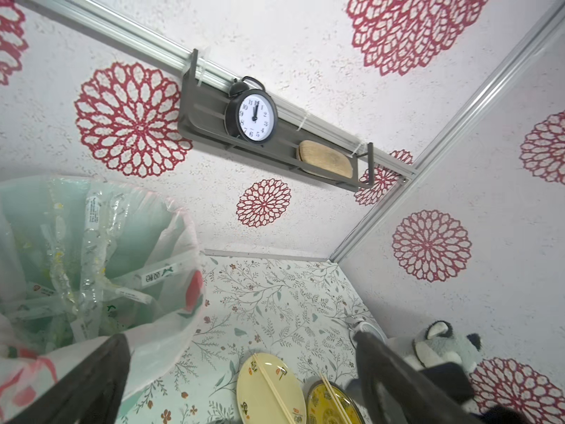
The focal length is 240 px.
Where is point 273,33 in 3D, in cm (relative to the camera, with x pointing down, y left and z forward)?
(-29.1, 1.8, 41.0)

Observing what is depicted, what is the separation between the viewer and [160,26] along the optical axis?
33.5 centimetres

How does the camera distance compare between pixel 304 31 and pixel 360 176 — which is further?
pixel 360 176

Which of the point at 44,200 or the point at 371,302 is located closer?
the point at 44,200

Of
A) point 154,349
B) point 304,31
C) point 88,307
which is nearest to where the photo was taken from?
point 154,349

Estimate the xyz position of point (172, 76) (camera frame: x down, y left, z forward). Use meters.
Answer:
(-0.219, 0.191, 0.384)

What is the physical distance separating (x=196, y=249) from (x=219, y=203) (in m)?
0.335

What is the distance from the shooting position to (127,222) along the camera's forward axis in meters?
0.295

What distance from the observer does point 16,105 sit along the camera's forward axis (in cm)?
30.6

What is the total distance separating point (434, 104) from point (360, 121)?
0.746ft

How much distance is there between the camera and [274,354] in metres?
0.543

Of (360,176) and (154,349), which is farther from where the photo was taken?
(360,176)

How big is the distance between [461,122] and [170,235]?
84.7 centimetres

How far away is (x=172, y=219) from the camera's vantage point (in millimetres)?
317

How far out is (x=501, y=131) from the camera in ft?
2.360

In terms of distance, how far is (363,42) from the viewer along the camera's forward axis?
0.495 m

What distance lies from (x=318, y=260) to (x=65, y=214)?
0.815 m

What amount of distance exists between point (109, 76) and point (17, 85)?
0.415ft

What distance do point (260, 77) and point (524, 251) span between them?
2.405 feet

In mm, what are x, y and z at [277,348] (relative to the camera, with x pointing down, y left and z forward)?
(297, 18, 559)

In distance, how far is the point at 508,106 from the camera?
0.714 m

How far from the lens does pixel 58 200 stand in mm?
236

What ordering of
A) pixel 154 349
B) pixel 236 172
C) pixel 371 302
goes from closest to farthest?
1. pixel 154 349
2. pixel 236 172
3. pixel 371 302
